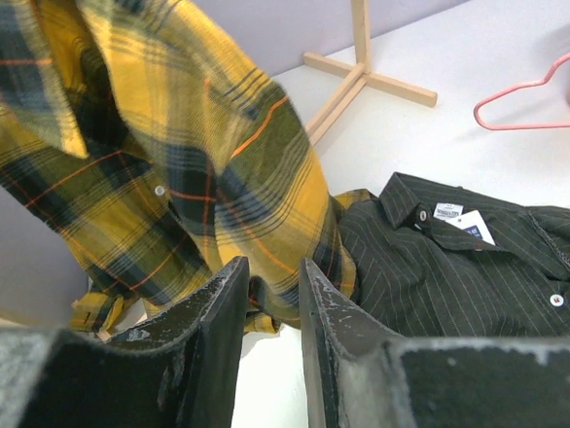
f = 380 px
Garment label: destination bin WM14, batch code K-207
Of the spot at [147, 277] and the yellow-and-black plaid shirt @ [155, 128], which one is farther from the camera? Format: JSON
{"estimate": "spot at [147, 277]"}
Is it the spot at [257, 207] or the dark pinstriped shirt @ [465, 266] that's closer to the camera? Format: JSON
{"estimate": "spot at [257, 207]"}
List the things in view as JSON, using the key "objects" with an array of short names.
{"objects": ["yellow plaid shirt", "dark pinstriped shirt", "wooden stand", "pink hanger", "black gripper fingers", "white surface"]}
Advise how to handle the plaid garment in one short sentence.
Grip the fabric gently and lift it slowly so it doesn't snag or stretch.
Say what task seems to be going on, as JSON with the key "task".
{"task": "handling shirts, possibly to hang or sort them"}
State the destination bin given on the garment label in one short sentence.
The destination bin is WM14.
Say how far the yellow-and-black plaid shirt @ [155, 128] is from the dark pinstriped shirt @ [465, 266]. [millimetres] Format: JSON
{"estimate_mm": 339}
